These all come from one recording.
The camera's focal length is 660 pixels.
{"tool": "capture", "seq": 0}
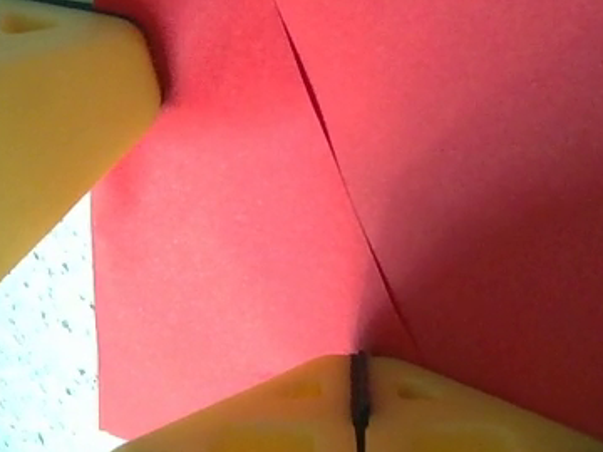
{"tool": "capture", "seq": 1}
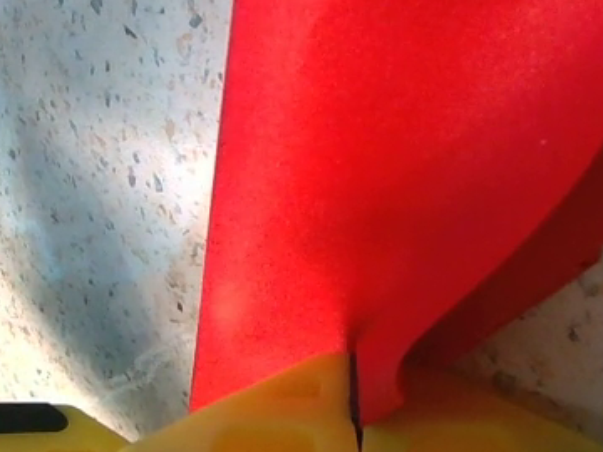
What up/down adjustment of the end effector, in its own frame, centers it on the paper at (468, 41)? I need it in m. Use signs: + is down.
-0.052
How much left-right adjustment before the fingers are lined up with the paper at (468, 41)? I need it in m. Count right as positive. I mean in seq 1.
0.011
